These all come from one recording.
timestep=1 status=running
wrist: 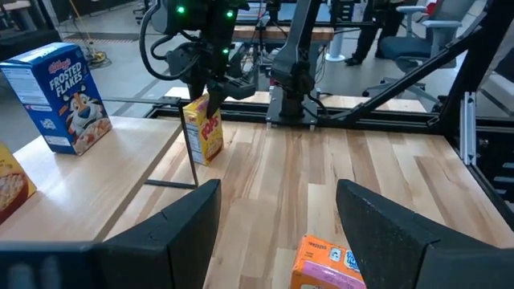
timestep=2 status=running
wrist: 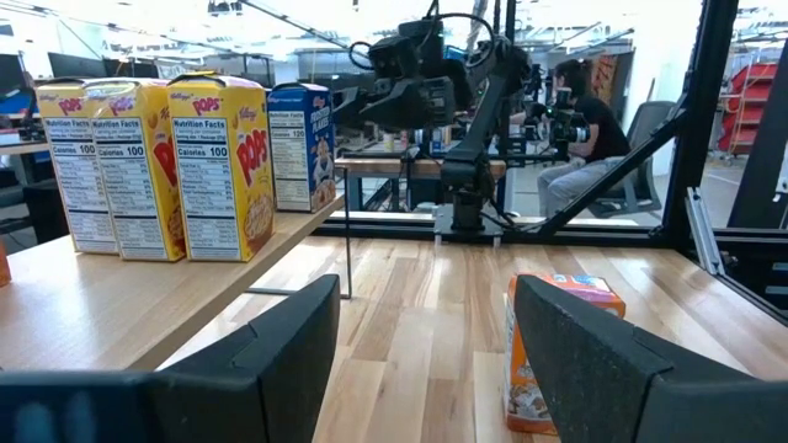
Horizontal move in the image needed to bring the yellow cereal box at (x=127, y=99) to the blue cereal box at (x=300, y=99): right.
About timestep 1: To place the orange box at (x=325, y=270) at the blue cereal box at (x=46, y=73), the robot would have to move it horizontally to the left in the image.
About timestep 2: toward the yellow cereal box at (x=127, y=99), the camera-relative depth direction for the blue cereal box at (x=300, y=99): closer
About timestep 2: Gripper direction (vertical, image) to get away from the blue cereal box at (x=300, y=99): down.
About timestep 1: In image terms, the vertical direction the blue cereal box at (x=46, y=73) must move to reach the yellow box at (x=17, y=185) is down.
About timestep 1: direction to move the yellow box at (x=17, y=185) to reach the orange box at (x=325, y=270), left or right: right
